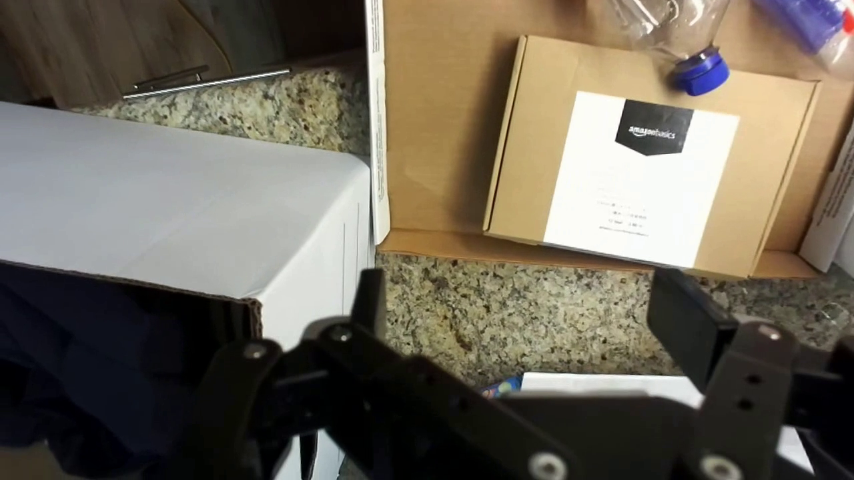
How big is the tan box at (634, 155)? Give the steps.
Physical size ≈ 22.5 cm
Opposite edges: (500, 133), (787, 181)
Size in the image = √((787 − 500)² + (181 − 133)²) = 291 px
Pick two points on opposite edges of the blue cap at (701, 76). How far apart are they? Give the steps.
Physical size ≈ 2.9 cm
Opposite edges: (692, 57), (709, 91)
Size in the image = √((709 − 692)² + (91 − 57)²) = 38 px
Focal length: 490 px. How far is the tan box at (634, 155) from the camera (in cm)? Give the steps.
Distance from the camera = focal length × physical size ÷ size in the image = 490 × 22.5 ÷ 291 = 37.9 cm
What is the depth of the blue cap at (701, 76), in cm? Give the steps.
Distance from the camera = focal length × physical size ÷ size in the image = 490 × 2.9 ÷ 38 = 37.4 cm
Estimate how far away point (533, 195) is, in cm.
41.2
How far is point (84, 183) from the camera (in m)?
0.330
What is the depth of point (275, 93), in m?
0.437
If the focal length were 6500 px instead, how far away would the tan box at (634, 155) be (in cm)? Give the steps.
Distance from the camera = focal length × physical size ÷ size in the image = 6500 × 22.5 ÷ 291 = 502.6 cm
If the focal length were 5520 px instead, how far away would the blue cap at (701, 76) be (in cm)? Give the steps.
Distance from the camera = focal length × physical size ÷ size in the image = 5520 × 2.9 ÷ 38 = 421.3 cm
